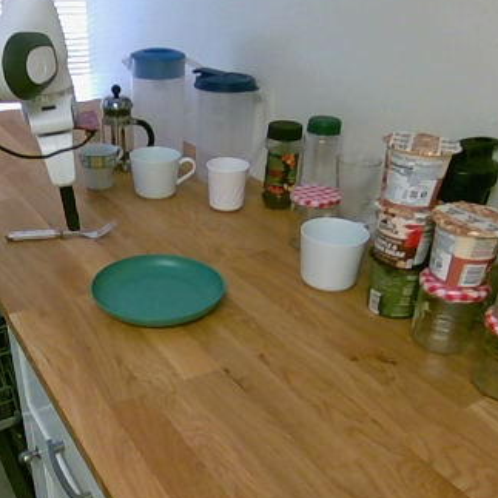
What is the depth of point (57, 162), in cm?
88.1
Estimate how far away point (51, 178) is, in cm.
89.0
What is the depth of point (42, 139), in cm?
87.1
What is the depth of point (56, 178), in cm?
89.1
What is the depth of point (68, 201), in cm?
95.9
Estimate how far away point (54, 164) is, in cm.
88.1
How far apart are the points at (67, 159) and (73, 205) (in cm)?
10.0
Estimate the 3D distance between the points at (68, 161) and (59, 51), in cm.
15.4
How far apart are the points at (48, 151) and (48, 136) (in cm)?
2.3
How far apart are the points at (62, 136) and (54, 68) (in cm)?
9.2
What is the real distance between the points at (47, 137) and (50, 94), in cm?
6.7
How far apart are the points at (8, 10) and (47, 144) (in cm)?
17.9
